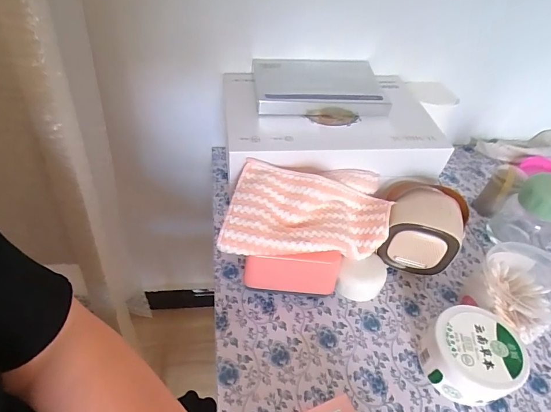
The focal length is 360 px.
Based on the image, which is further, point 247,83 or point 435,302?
point 247,83

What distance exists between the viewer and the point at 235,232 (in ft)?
1.30

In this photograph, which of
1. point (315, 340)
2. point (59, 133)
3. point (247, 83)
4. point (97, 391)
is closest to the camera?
point (97, 391)

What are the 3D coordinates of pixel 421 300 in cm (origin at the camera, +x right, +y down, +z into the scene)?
(19.2, 12.5, 46.9)

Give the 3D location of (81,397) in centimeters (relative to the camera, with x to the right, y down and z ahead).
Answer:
(-13.9, 13.7, 24.1)

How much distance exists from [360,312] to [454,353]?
0.379ft

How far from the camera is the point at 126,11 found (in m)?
0.46

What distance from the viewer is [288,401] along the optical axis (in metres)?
0.36

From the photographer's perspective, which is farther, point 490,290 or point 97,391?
point 490,290

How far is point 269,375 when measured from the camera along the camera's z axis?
14.94 inches

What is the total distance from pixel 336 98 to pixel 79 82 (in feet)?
1.03

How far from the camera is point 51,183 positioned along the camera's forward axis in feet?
1.25

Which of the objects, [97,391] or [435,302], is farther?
[435,302]

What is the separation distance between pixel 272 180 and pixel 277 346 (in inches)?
7.77

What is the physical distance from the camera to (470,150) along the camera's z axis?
72.4 cm

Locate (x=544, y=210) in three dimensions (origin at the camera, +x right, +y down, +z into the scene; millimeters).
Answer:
(351, 7, 480)

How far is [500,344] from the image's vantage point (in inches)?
14.71

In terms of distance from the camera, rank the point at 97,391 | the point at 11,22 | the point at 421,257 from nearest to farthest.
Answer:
the point at 97,391 → the point at 11,22 → the point at 421,257

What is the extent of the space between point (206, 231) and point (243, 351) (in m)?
0.46

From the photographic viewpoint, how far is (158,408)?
253 mm

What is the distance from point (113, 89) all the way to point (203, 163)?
0.645 ft

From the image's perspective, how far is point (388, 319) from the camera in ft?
1.45

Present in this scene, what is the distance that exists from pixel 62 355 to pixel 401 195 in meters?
0.40
